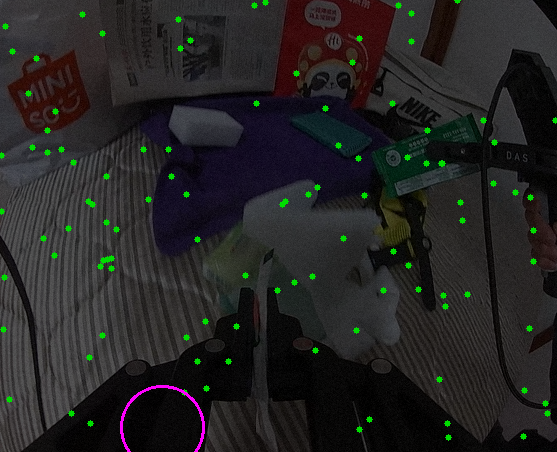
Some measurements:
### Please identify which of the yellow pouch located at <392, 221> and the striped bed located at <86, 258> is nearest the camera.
striped bed

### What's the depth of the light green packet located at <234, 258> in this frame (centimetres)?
19.0

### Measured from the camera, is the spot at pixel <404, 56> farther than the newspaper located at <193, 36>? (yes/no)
yes

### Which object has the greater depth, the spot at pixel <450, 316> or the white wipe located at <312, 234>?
spot at pixel <450, 316>

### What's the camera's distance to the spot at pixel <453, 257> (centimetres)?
28.5

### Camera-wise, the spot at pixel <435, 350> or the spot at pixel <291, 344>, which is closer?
spot at pixel <291, 344>

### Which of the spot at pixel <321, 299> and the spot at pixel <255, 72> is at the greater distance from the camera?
spot at pixel <255, 72>

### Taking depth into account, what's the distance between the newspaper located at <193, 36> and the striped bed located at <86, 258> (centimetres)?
31.3

